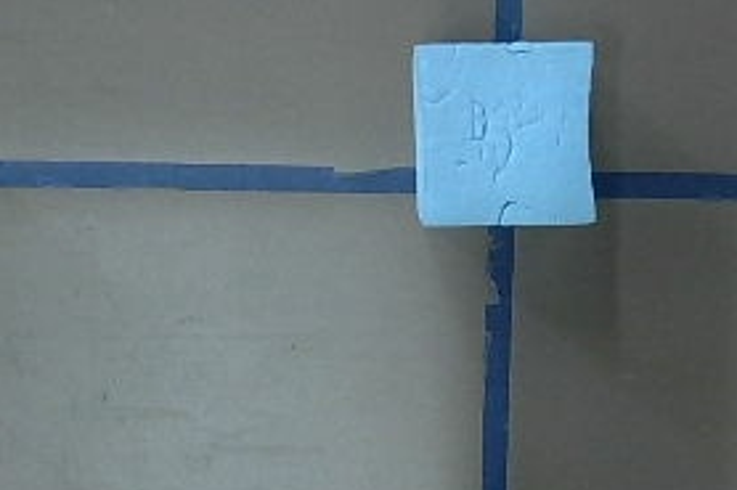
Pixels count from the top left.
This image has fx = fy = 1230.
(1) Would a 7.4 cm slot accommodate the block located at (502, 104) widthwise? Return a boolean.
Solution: True
